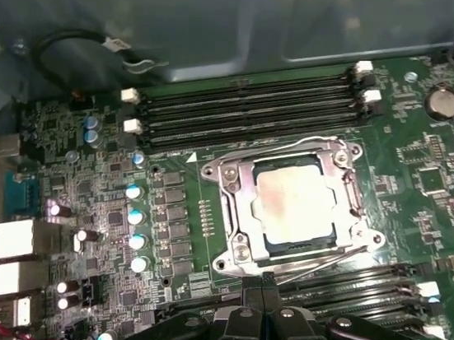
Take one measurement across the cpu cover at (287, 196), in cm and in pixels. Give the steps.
Physical size ≈ 7.4 cm
Opposite edges: (278, 147), (302, 269)
Apparent size = √((302 − 278)² + (269 − 147)²) = 124 px
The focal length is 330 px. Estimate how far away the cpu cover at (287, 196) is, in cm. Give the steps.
Distance from the camera = focal length × physical size ÷ apparent size = 330 × 7.4 ÷ 124 = 19.7 cm
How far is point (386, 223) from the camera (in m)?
0.198
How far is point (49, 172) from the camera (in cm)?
19.8
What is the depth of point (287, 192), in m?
0.192
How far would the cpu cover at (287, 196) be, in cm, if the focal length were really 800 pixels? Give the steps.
Distance from the camera = focal length × physical size ÷ apparent size = 800 × 7.4 ÷ 124 = 47.7 cm
